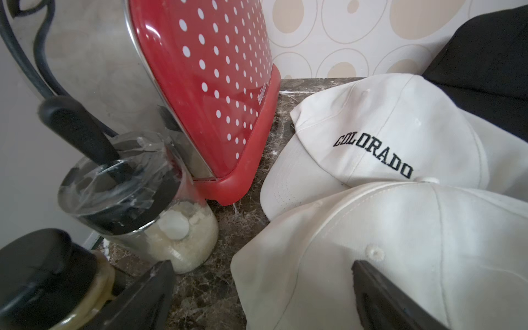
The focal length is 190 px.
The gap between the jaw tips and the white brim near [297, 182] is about 12cm.
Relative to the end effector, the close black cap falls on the left.
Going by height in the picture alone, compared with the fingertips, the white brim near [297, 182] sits higher.
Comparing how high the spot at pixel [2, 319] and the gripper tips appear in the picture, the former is lower.
